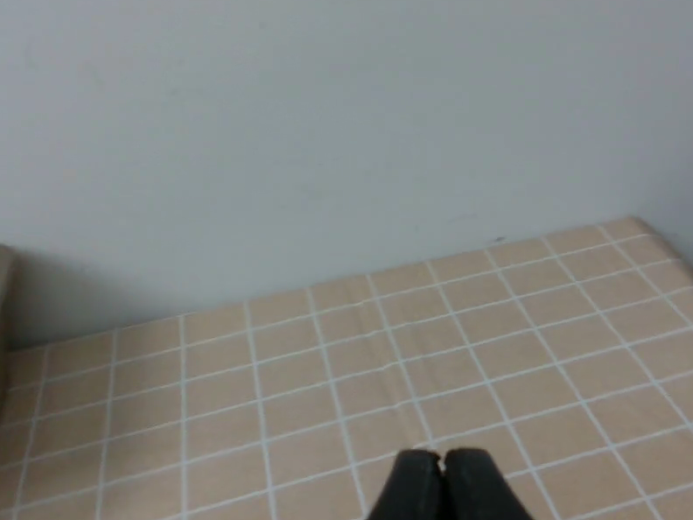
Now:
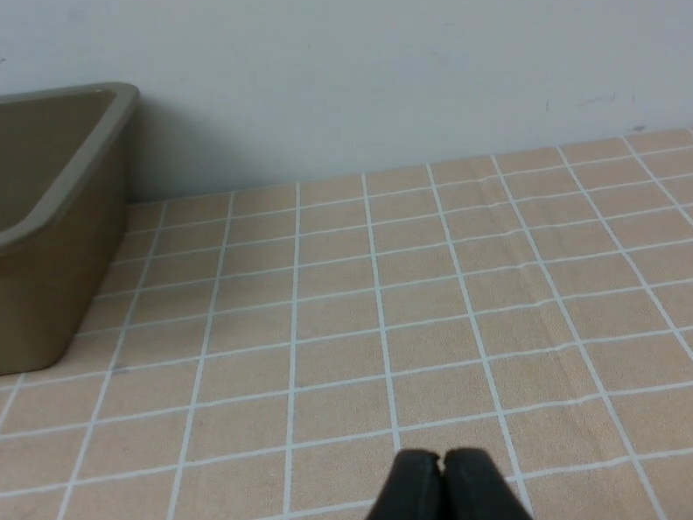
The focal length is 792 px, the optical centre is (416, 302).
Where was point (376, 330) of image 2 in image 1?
[264, 491]
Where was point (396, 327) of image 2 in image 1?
[283, 486]
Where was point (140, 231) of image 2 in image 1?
[24, 386]
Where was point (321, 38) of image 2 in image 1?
[191, 187]
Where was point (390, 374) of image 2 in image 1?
out of view
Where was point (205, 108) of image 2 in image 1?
[80, 257]
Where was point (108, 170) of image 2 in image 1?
out of view
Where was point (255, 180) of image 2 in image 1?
[138, 317]
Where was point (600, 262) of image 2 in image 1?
[467, 396]
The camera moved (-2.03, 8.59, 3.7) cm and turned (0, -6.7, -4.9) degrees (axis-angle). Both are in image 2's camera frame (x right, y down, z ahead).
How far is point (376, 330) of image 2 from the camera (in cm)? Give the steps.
Match in image 1: (264, 491)
Lens distortion: small
Corrected for the turn = (264, 491) rotated by (0, 6.7, 4.9) degrees = (343, 478)
Disparity in y = 478 − 330 = 148 px
Pixels from centre = 478 − 302 = 176 px
Depth = (focal length × move down − pixels from centre × move ahead) / disparity = (792 × 8.59 − 176 × 3.7) / 148 = (6803.28 − 651.2) / 148 = 6152.08 / 148 = 41.6 cm
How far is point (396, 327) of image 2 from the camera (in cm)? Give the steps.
Match in image 1: (283, 486)
Lens distortion: small
Corrected for the turn = (283, 486) rotated by (0, 6.7, 4.9) degrees = (362, 476)
Disparity in y = 476 − 327 = 149 px
Pixels from centre = 476 − 302 = 174 px
Depth = (focal length × move down − pixels from centre × move ahead) / disparity = (792 × 8.59 − 174 × 3.7) / 149 = (6803.28 − 643.8) / 149 = 6159.48 / 149 = 41.3 cm
